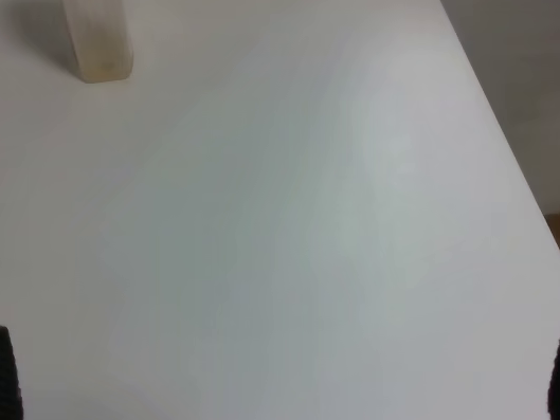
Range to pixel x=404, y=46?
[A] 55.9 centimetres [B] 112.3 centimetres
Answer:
[A]
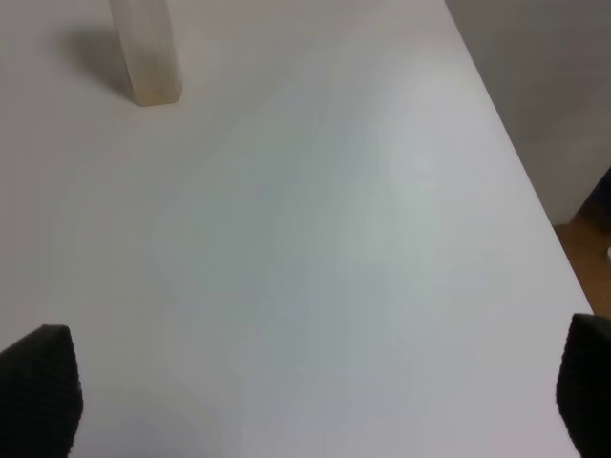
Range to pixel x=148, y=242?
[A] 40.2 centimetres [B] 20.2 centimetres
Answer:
[A]
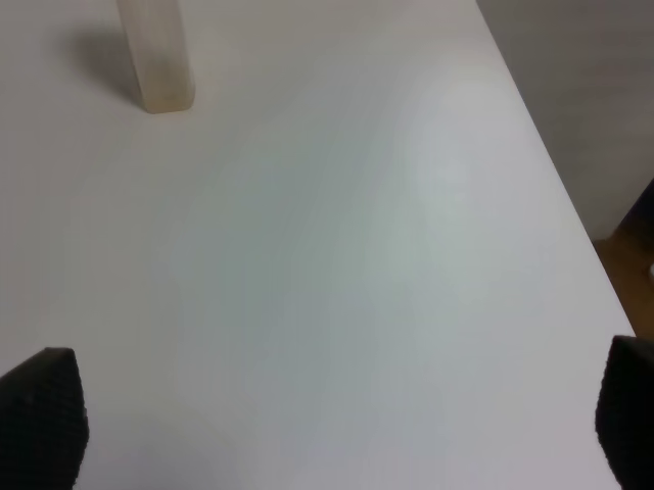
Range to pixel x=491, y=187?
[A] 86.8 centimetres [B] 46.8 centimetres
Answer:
[B]
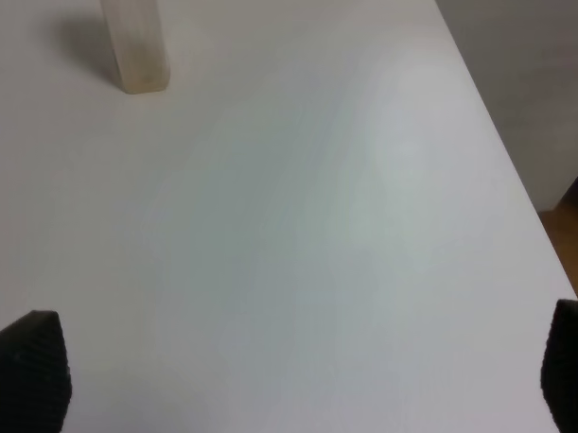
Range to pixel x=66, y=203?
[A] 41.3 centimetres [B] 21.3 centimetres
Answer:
[A]
